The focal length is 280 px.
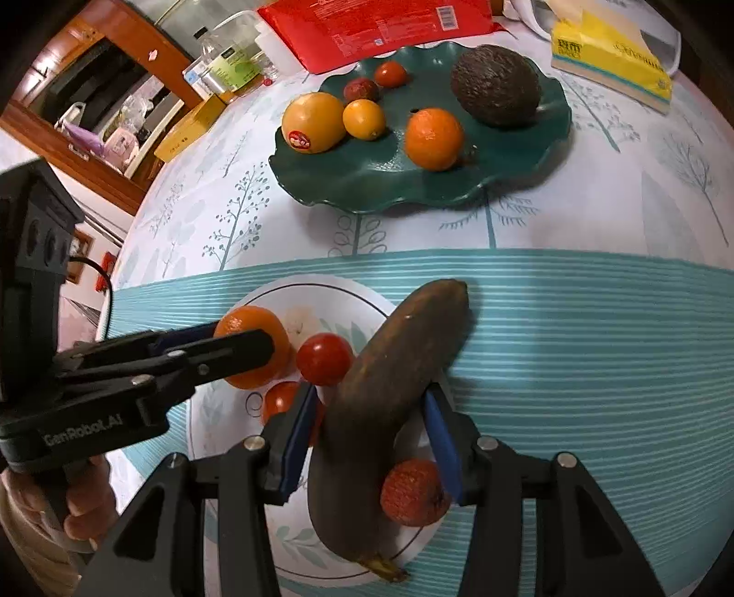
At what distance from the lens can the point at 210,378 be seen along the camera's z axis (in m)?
0.102

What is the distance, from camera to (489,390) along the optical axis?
11.6 centimetres

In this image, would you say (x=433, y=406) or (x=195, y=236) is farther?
(x=195, y=236)

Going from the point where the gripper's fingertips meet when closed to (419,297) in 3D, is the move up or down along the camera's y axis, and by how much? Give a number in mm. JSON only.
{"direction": "up", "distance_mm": 44}

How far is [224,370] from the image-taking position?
108 millimetres

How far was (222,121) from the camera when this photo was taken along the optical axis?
0.379m

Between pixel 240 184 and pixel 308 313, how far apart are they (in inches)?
7.40

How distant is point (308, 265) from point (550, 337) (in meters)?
0.145

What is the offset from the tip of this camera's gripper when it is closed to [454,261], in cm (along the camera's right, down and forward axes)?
(4.4, -6.5, 1.0)

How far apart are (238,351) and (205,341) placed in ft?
0.054

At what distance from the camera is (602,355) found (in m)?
0.097

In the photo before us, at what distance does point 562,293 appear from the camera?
113 mm

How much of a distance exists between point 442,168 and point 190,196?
13.36 inches

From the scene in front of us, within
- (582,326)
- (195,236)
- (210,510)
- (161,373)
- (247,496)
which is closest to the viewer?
(247,496)

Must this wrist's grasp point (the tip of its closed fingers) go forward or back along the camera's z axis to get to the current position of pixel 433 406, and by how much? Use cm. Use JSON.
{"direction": "back", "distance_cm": 3.1}

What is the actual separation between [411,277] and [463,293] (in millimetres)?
37

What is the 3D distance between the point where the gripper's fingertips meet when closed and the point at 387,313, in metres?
0.042

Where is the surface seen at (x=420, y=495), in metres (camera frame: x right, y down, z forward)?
(0.020, 0.068, 0.089)

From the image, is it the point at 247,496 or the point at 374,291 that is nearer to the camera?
the point at 247,496

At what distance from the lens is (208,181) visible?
29.1cm

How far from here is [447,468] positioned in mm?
74

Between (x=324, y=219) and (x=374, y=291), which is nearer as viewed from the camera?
(x=374, y=291)

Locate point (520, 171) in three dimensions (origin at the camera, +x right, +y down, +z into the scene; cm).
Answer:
(7.7, -7.3, 11.3)

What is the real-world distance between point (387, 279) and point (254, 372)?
0.279 feet

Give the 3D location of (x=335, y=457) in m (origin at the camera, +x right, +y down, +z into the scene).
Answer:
(-0.013, 0.055, 0.100)

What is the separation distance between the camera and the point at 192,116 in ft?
1.202

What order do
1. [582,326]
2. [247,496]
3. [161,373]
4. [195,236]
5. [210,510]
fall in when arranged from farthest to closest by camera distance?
[195,236]
[210,510]
[582,326]
[161,373]
[247,496]
